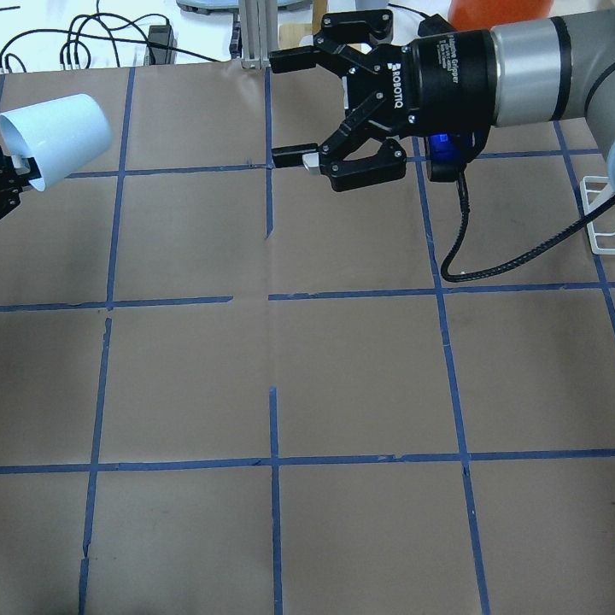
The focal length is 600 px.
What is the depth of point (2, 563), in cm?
75.0
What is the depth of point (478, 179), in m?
0.949
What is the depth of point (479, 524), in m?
0.741
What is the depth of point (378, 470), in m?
0.772
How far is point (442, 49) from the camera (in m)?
0.438
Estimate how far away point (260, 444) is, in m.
0.796
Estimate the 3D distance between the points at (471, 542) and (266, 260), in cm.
47.2
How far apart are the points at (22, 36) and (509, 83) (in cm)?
111.7
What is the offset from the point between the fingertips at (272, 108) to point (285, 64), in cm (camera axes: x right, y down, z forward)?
1.1, -4.2, 1.1
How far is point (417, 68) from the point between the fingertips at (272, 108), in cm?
12.0
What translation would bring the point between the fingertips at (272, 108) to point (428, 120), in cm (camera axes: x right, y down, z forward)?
11.7, 2.3, -4.3
